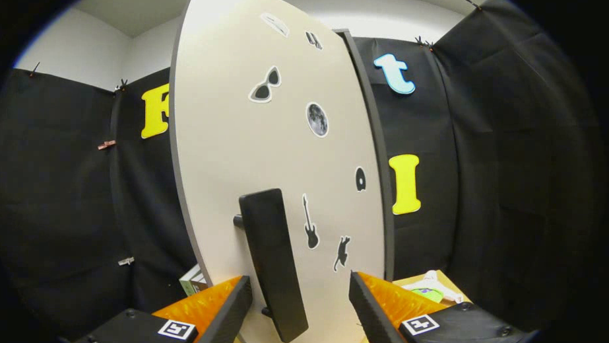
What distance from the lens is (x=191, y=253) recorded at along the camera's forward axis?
0.788 meters

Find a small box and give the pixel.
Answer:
(193, 281)

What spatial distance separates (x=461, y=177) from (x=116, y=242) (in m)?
1.661

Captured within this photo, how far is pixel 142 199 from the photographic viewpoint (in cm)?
76.5

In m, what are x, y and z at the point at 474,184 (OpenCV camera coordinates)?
(0.808, 0.049, 0.791)

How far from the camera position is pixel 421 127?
85.7 cm

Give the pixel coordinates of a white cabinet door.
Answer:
(266, 157)

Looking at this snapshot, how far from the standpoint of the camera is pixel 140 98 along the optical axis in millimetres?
787

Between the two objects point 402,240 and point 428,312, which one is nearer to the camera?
point 428,312

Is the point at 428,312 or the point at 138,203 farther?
the point at 138,203

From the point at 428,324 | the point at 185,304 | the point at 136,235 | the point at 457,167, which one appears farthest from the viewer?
the point at 457,167

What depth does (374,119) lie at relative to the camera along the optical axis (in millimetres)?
393

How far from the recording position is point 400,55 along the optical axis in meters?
0.849

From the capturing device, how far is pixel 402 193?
2.832 ft

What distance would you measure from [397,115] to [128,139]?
49.18 inches

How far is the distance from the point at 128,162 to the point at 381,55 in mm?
1321

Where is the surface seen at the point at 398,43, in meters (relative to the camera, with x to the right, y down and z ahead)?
(0.486, -0.761, 0.847)

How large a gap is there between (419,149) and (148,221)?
4.145ft

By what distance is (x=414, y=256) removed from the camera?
2.862 feet
